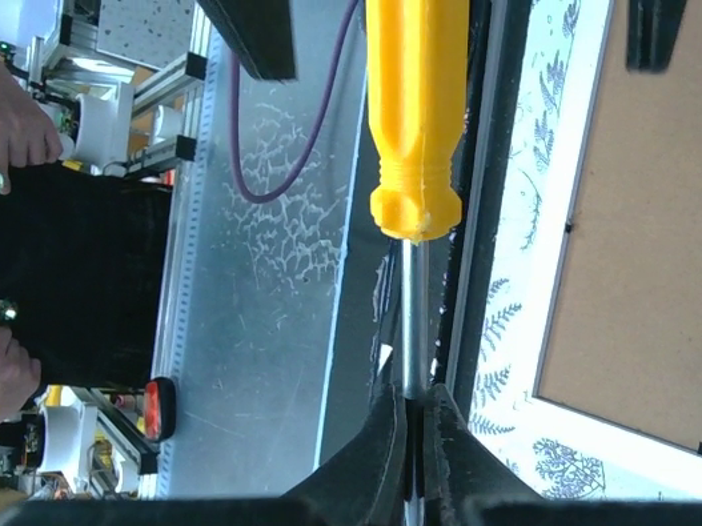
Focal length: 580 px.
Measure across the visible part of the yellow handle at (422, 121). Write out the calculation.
Actual size ~ 1.6 cm
Endpoints: (369, 121), (462, 121)
Size in the image = 462 - 369 = 93 px
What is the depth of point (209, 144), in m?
0.721
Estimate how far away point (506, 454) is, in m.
0.342
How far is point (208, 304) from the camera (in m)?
0.685
